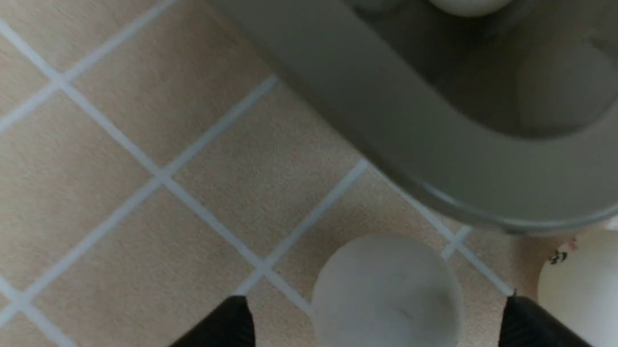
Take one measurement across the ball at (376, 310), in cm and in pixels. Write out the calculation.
Actual span ≈ 3.8 cm
Opposite edges: (314, 310), (462, 310)
Span in the image = 462 − 314 = 148 px
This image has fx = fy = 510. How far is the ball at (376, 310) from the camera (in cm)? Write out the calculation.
Depth = focal length × actual span ÷ span in the image = 510 × 3.8 ÷ 148 = 13.1 cm
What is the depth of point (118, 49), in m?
0.159
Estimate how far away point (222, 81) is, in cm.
16.4
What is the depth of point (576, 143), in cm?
8.3
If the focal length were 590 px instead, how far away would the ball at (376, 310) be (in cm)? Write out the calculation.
Depth = focal length × actual span ÷ span in the image = 590 × 3.8 ÷ 148 = 15.1 cm
